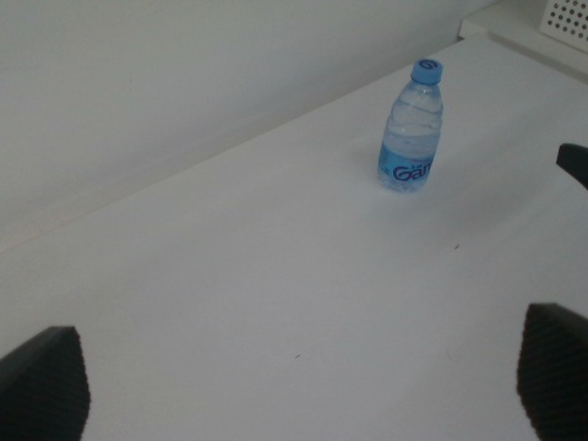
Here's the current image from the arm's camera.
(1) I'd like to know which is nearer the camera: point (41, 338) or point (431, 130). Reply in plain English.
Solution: Point (41, 338) is closer to the camera.
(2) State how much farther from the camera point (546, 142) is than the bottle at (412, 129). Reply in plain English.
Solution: It's 12.1 cm deeper.
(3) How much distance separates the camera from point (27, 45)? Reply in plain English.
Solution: Roughly 54.2 cm from the viewpoint.
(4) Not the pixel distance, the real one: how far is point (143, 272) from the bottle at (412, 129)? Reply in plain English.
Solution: 33.5 cm or so.
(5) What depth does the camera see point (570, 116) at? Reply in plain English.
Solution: Close to 79.4 cm.
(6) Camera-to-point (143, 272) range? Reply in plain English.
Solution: The depth is 58.7 cm.
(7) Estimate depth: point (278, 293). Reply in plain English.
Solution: Approximately 56.9 cm.
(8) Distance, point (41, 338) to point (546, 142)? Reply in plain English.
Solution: It's about 75.8 cm.
